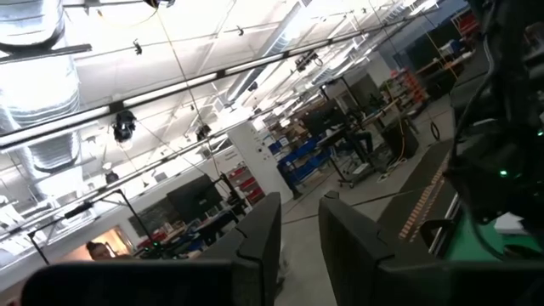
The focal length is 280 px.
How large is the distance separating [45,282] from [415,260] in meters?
0.063

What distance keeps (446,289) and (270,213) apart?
0.163ft

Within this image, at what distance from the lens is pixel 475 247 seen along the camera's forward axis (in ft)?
1.793

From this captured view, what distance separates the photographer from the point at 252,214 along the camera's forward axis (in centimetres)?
8.3

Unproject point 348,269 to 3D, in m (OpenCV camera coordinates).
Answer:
(0.021, 0.032, 0.078)

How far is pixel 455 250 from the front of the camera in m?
0.569

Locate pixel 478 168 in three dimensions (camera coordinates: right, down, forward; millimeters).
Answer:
(248, 16, 330)

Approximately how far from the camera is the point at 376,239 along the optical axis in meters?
0.068

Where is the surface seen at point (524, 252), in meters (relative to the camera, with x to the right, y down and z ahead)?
(0.431, 0.167, 0.470)

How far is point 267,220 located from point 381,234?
0.101 ft

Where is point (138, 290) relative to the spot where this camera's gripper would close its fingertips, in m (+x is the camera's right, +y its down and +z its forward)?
(-0.027, -0.002, -0.075)

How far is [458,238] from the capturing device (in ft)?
1.957

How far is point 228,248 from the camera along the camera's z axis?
6.3 cm

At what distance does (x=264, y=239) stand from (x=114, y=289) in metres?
0.040

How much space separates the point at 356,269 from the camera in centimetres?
7.3

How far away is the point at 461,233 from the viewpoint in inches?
24.11

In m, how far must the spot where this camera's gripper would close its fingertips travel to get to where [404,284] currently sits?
0.060

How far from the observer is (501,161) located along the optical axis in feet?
1.056
